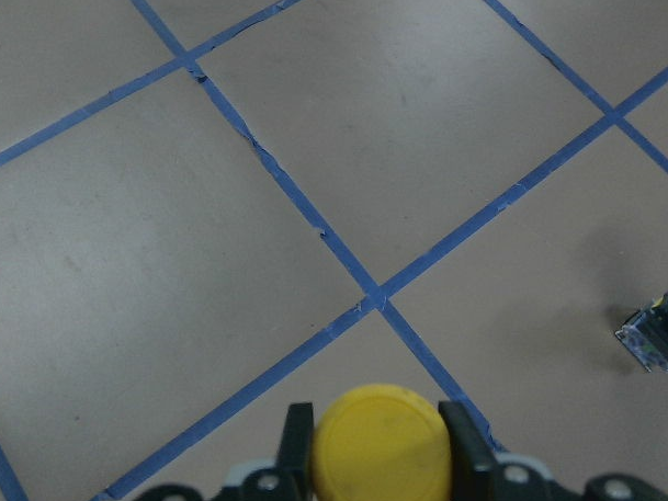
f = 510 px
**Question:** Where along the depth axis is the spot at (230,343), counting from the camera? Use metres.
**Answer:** Approx. 0.324m

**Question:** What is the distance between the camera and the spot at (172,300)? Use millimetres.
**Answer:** Approx. 332mm

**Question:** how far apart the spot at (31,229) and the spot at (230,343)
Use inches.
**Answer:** Approx. 6.3in

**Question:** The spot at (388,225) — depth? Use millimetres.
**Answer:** Approx. 355mm

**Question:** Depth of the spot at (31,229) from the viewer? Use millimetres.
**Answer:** Approx. 346mm

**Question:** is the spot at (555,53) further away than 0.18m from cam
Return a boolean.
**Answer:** True

